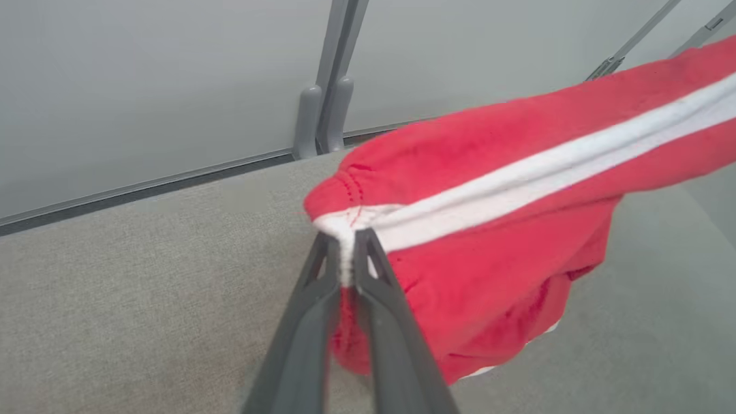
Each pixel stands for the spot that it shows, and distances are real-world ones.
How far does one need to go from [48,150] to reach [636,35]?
146.3 centimetres

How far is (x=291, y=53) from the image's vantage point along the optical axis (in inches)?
20.28

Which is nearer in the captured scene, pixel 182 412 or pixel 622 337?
pixel 182 412

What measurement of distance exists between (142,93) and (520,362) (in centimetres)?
55.7

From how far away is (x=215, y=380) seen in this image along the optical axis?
0.227 m

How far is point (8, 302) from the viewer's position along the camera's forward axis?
0.213 meters

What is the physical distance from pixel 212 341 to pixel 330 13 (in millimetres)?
469

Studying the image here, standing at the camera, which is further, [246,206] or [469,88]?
[469,88]

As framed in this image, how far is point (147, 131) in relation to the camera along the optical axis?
50.8cm

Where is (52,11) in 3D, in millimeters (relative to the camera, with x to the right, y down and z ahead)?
(-327, -202, 307)

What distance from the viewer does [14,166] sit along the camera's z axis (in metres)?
0.437

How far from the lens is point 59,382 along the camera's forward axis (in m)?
0.199

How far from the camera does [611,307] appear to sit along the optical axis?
37.9cm

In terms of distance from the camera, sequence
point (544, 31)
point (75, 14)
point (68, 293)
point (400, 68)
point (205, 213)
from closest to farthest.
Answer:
point (68, 293) < point (205, 213) < point (75, 14) < point (400, 68) < point (544, 31)

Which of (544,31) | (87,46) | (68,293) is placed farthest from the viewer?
(544,31)

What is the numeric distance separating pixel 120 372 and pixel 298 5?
0.460 metres

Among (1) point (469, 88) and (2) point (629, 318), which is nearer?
(2) point (629, 318)

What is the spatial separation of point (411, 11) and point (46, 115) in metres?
0.568

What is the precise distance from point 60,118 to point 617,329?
722mm

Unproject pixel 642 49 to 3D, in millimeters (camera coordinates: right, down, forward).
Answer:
(845, -484, 1010)

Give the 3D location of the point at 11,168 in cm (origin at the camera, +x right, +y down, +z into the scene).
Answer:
(-51.2, -5.4, 43.8)

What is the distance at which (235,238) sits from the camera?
0.285 meters

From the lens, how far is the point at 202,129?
560 millimetres
